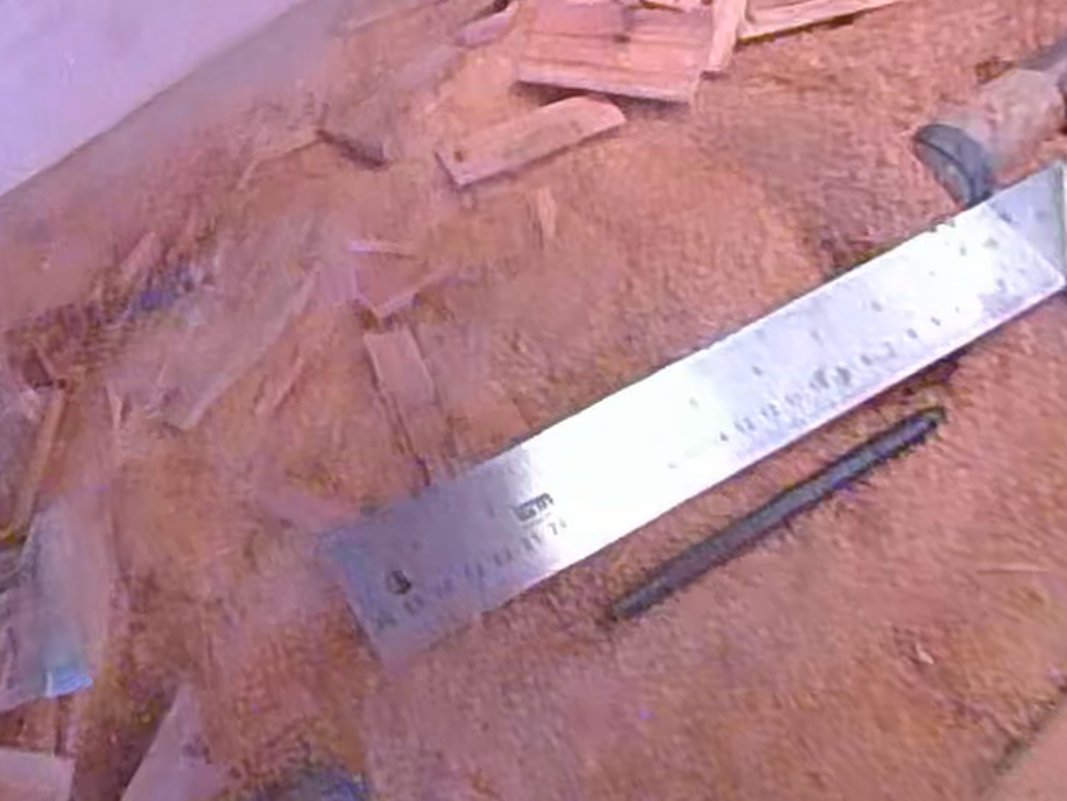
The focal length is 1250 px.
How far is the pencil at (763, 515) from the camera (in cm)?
37.6
